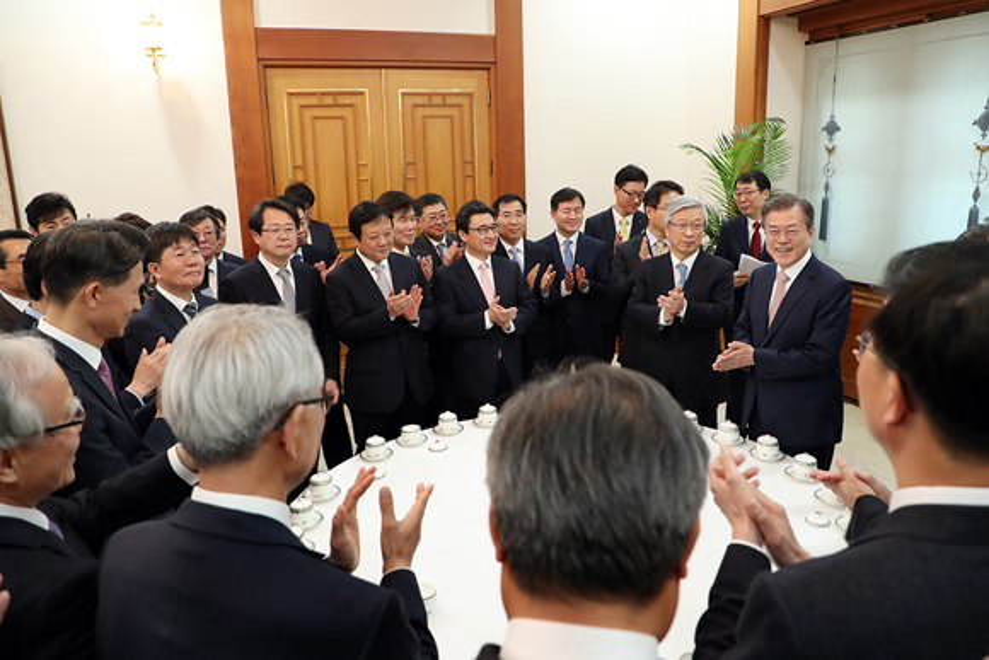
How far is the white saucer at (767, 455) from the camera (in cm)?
239.4
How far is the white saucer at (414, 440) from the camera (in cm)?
261.3
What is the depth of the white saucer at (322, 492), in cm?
218.6
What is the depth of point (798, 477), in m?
2.21
